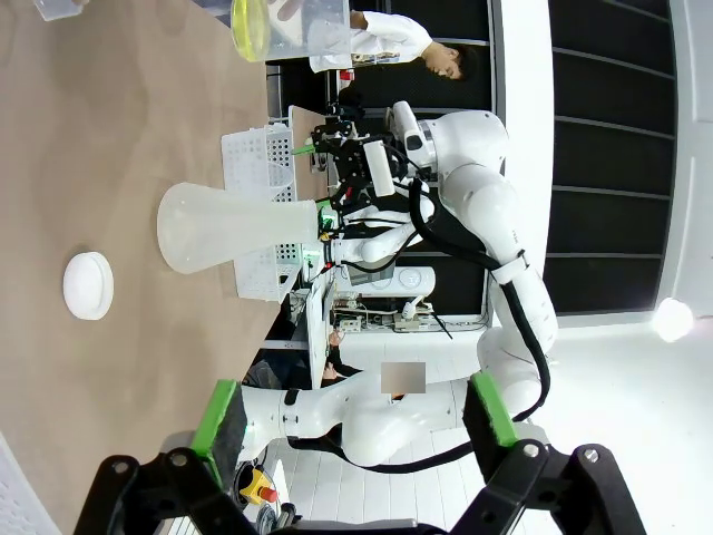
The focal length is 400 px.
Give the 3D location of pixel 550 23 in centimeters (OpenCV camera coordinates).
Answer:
(216.6, -276.6, 347.2)

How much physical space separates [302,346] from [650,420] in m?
3.583

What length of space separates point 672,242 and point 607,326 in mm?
1590

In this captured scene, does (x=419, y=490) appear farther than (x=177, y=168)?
Yes

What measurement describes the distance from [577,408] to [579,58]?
381.9 cm

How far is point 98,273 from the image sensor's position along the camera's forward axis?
0.281 m

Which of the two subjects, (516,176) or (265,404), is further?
(516,176)

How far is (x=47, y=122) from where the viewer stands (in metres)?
0.212

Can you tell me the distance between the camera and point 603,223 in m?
4.446

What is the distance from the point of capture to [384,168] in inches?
20.71

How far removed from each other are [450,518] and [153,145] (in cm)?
304.8

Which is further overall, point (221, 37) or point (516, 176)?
point (516, 176)

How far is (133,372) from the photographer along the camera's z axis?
0.335m

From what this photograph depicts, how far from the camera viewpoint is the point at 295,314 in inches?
94.71

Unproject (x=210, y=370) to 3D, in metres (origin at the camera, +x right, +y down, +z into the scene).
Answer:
(-0.202, 0.134, 0.527)

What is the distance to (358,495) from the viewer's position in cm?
278.2

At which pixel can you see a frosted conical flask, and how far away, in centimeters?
(224,229), 40.5 centimeters

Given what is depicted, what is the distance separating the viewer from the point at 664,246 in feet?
15.025
